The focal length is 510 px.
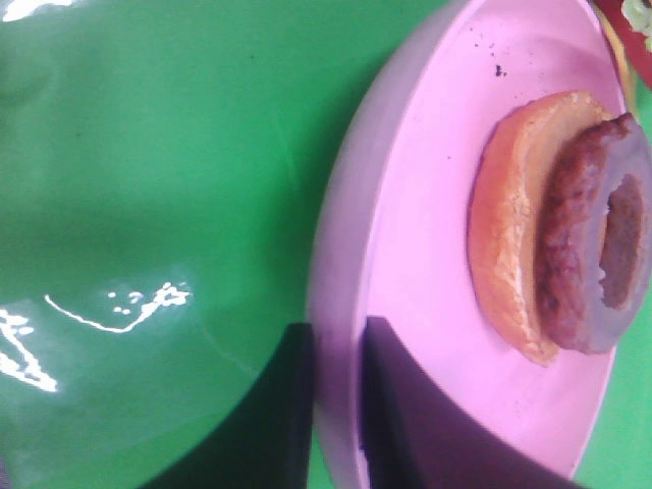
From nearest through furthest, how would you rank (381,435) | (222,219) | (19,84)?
(381,435) → (19,84) → (222,219)

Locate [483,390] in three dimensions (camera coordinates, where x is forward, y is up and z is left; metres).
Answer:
(0.222, -0.071, -0.068)

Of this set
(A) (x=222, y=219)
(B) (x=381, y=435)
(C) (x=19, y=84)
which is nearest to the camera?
(B) (x=381, y=435)

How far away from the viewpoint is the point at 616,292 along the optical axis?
0.204 metres

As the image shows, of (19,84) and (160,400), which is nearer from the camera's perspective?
(19,84)

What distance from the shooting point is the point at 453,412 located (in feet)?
0.260

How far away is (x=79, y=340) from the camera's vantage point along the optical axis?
15.7 centimetres

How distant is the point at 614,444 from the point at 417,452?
34.5 centimetres

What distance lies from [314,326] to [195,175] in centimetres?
7.5

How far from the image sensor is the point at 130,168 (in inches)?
6.08

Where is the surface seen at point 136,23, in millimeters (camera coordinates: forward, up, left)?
(148, 58, 55)

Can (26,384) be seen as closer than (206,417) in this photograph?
Yes

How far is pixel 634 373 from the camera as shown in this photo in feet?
1.095

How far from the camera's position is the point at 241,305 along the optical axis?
0.182 m

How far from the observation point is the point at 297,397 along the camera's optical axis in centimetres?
8.4

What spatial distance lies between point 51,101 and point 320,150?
0.086 meters

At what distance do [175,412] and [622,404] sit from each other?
0.969 ft

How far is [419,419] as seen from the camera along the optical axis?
0.253ft

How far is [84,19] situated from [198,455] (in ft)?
0.407

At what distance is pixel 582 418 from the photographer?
9.48 inches

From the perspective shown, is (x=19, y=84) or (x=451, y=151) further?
(x=451, y=151)

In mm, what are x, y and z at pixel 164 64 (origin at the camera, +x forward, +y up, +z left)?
(154, 49, 49)

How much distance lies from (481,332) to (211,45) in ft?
0.498
